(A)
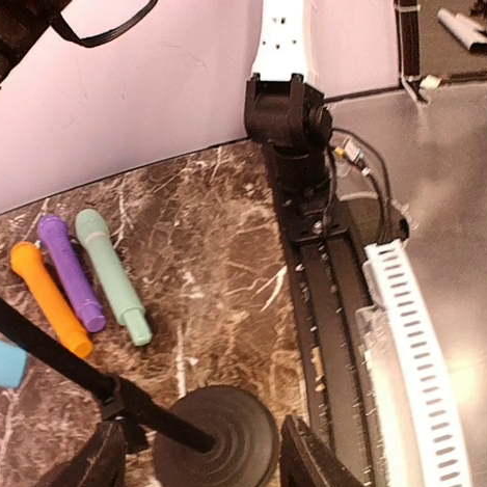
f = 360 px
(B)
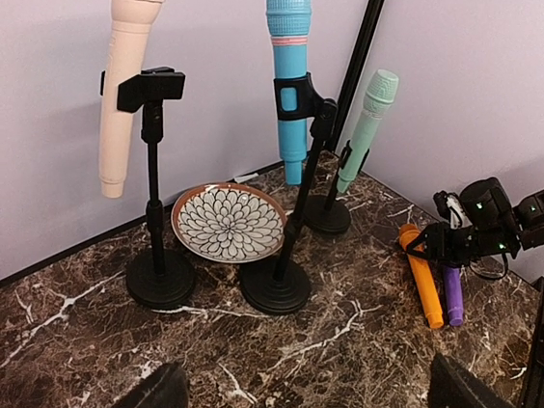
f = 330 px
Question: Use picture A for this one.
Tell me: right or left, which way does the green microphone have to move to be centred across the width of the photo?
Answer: right

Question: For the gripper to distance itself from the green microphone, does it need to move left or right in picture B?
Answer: left

